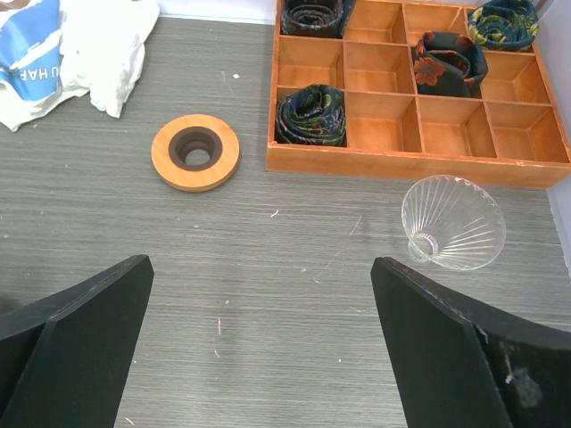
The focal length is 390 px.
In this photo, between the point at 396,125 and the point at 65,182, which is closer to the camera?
the point at 65,182

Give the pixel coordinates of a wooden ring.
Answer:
(195,152)

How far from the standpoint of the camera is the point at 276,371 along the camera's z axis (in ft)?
1.203

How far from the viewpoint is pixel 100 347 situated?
103mm

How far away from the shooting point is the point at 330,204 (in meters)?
0.449

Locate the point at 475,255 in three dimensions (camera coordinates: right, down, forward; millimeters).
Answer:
(179, 39, 373)

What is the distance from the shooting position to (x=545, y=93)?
19.33 inches

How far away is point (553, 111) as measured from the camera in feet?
1.561

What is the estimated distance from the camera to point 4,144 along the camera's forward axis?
0.445 metres

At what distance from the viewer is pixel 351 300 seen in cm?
40.3

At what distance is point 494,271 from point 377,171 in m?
0.168

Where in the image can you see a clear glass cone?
(452, 221)

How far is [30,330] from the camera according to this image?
0.243 feet

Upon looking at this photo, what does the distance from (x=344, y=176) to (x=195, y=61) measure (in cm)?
26.1

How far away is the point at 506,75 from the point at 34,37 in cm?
59.7

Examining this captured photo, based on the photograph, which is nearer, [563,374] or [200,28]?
[563,374]

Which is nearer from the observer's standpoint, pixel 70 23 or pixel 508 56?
pixel 70 23

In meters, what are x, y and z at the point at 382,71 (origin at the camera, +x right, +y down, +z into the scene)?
(0.132, -0.195, 0.537)

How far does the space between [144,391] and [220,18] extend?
0.507m
